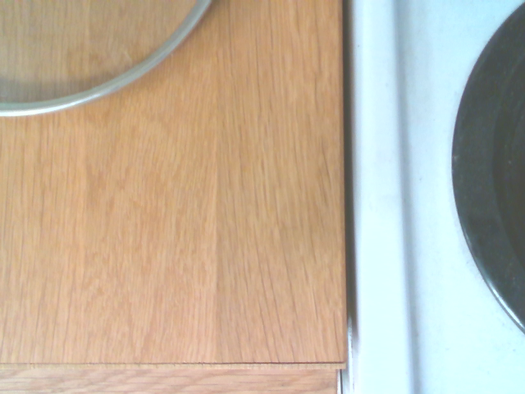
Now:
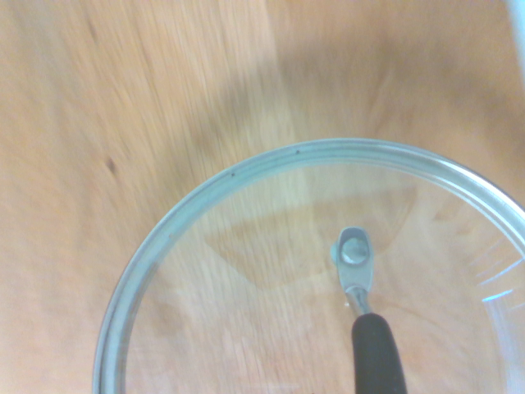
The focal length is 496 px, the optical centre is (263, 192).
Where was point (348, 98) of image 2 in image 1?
out of view
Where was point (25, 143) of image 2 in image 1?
out of view
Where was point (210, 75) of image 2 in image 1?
out of view
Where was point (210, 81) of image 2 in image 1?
out of view
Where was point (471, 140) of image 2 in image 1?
out of view
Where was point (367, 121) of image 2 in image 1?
out of view
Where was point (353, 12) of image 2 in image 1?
out of view
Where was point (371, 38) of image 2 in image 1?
out of view
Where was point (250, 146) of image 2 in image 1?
out of view
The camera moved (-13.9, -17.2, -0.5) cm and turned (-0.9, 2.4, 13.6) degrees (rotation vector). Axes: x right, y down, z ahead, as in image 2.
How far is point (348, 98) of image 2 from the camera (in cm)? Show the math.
Match in image 1: out of view, so can't triangulate
Estimated depth ~ 20.8 cm
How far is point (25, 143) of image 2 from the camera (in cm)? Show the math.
Match in image 1: out of view, so can't triangulate
Estimated depth ~ 20.8 cm
